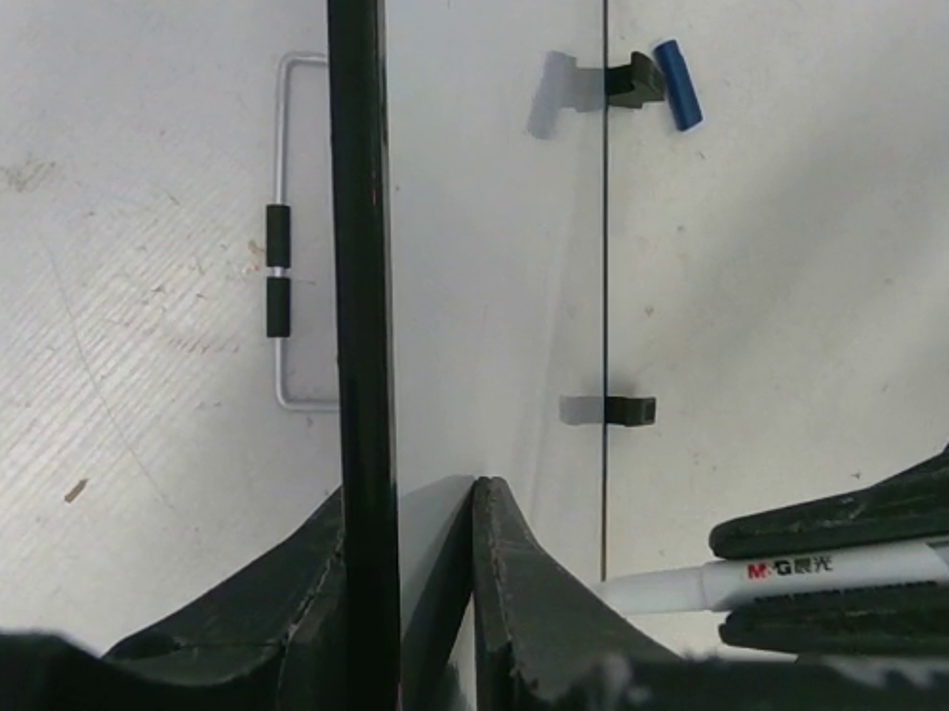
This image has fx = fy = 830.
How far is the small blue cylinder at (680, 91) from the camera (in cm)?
38.7
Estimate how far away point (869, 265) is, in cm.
44.0
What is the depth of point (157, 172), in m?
0.342
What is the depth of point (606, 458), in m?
0.408
